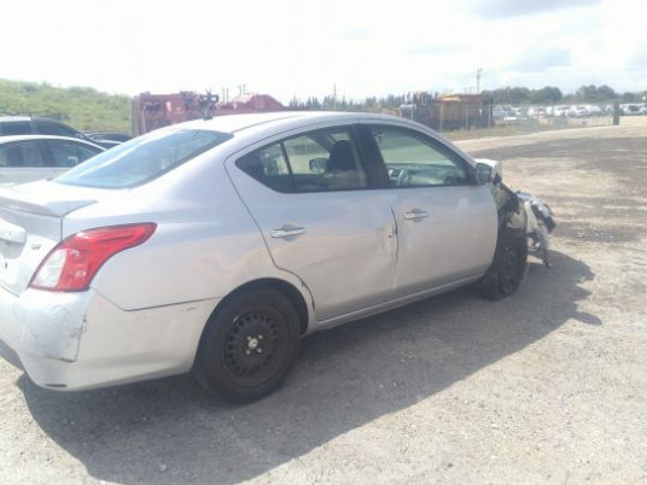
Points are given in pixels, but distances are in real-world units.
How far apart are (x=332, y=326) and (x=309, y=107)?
25147 millimetres

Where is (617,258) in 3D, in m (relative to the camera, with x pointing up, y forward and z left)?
(-0.18, 6.63, -3.30)

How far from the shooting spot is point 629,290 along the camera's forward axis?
5.54m

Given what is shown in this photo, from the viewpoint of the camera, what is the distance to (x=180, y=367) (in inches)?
123

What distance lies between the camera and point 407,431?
10.4ft

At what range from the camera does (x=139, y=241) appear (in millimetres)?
2884

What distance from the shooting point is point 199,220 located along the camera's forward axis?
312 centimetres

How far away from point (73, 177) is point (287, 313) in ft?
5.38

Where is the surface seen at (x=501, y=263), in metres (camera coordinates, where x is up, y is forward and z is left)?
(-0.18, 5.12, -1.55)

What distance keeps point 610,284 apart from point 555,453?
3.25 m

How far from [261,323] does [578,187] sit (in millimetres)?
10840

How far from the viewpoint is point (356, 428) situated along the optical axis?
3199 mm

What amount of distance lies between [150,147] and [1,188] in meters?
0.92

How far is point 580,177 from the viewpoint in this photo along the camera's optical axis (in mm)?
14146

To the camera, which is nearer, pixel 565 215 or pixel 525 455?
pixel 525 455

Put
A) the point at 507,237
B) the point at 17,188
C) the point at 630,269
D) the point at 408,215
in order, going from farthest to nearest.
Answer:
the point at 630,269 → the point at 507,237 → the point at 408,215 → the point at 17,188

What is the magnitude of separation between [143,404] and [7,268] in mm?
1105

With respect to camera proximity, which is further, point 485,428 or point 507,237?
point 507,237

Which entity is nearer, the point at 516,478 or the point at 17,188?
the point at 516,478

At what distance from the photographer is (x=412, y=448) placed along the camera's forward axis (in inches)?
119

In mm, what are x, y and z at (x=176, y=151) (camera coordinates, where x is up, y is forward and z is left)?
(564, 3568, 907)

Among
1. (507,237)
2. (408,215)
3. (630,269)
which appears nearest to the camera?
(408,215)

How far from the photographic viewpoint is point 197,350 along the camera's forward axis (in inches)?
124
